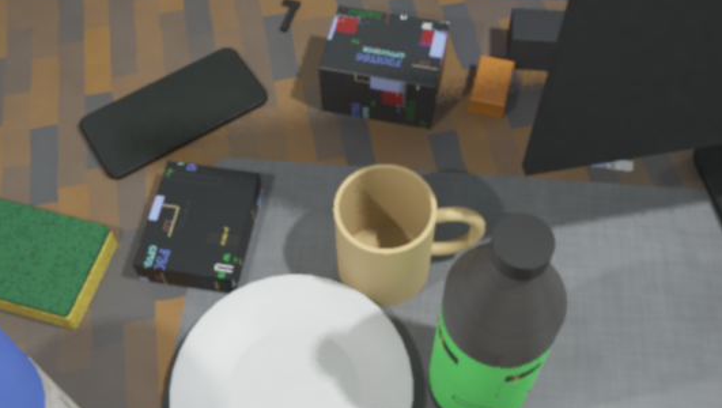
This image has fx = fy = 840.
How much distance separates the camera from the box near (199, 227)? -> 61.7 cm
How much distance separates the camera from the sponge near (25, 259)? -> 60.5 cm
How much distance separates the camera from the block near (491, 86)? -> 69.1 cm
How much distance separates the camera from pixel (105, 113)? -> 69.4 cm
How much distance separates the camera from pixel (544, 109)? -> 44.4 cm
